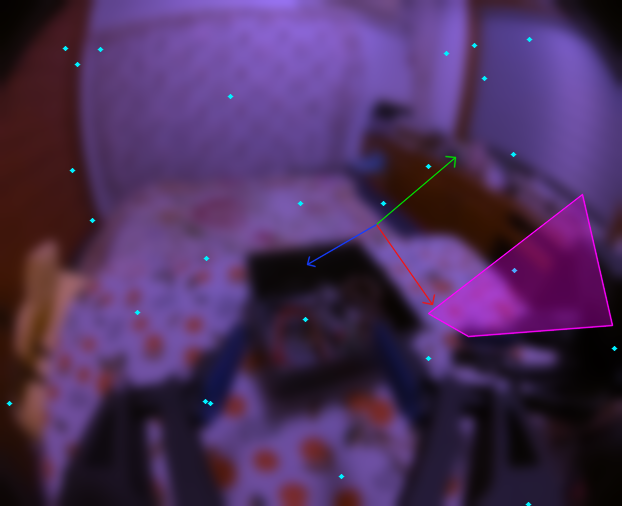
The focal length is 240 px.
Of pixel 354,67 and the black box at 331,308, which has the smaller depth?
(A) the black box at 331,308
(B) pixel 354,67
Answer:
A
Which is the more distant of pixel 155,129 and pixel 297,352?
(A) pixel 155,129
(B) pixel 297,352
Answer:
A
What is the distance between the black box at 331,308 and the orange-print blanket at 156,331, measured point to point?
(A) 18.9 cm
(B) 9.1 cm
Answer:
A
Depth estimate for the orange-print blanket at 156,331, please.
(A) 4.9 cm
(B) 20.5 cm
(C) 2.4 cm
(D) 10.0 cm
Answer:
B
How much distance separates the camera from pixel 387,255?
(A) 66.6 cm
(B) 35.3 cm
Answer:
B
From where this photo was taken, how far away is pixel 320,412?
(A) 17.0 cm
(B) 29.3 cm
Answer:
A
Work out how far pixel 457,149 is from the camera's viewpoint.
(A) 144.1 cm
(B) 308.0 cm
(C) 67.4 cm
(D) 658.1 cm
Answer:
A
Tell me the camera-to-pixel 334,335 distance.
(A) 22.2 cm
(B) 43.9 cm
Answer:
A
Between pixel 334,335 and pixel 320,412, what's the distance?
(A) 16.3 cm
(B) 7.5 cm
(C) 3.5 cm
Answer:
B
